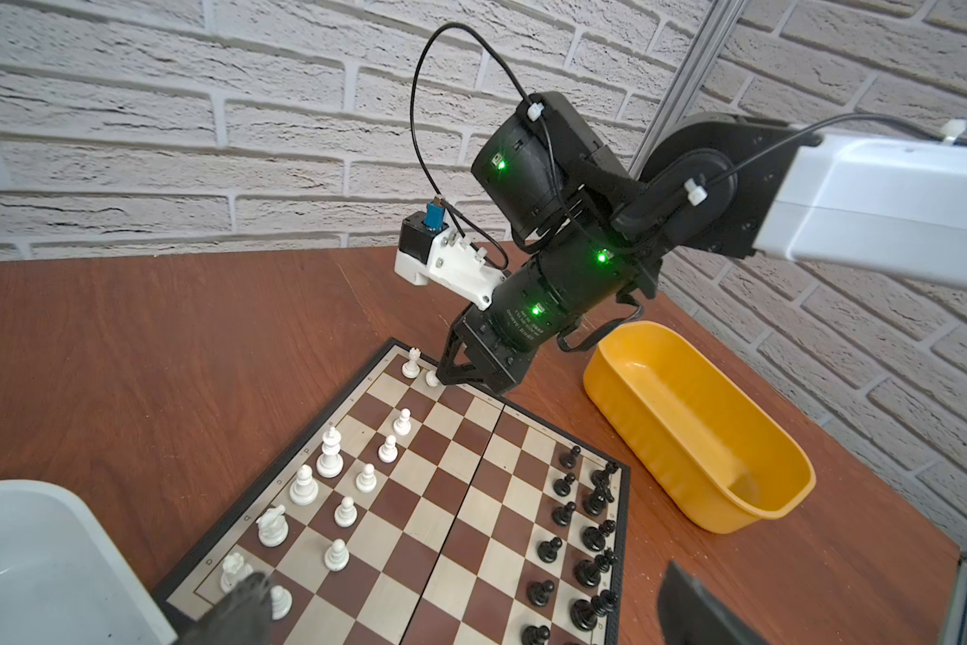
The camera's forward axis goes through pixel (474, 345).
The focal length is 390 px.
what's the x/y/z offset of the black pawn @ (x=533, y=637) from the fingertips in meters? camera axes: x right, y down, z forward (0.046, 0.124, 0.176)
